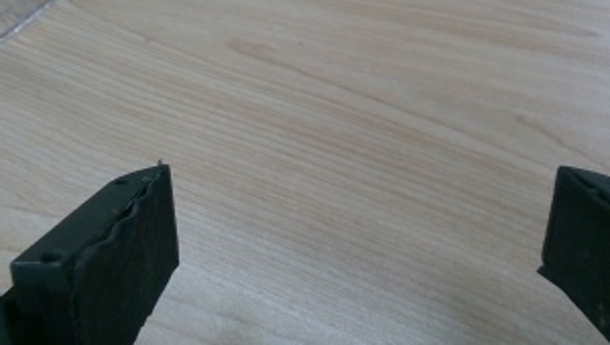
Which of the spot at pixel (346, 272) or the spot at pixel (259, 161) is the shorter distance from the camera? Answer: spot at pixel (346, 272)
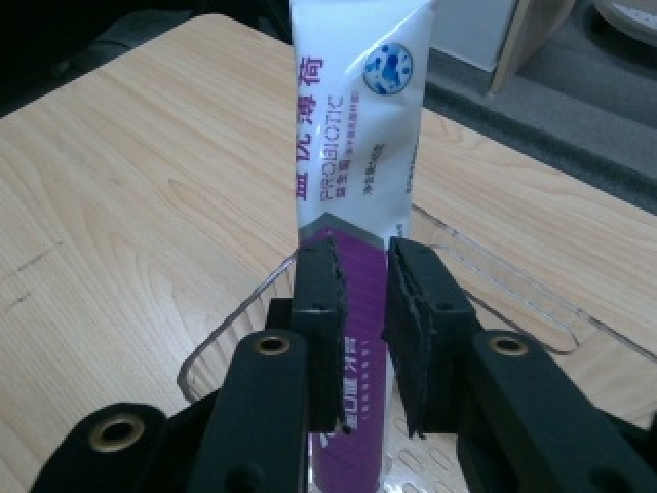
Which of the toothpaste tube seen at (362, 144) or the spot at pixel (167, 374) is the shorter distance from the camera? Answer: toothpaste tube seen at (362, 144)
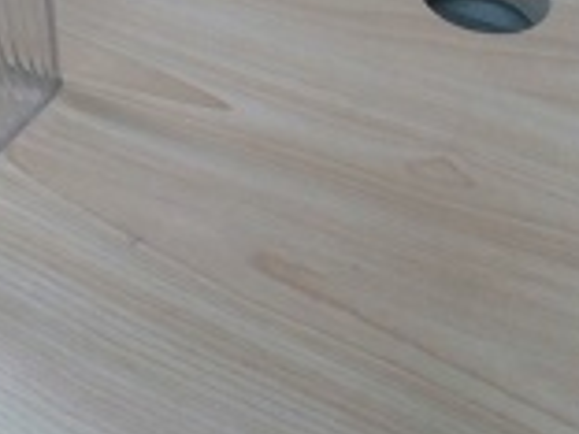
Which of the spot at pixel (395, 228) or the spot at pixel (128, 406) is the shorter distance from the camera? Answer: spot at pixel (128, 406)
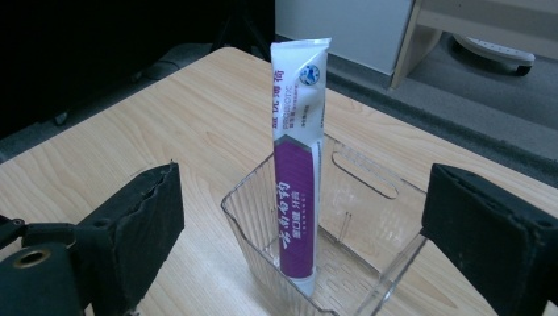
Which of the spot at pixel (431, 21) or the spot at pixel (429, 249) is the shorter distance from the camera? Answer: spot at pixel (429, 249)
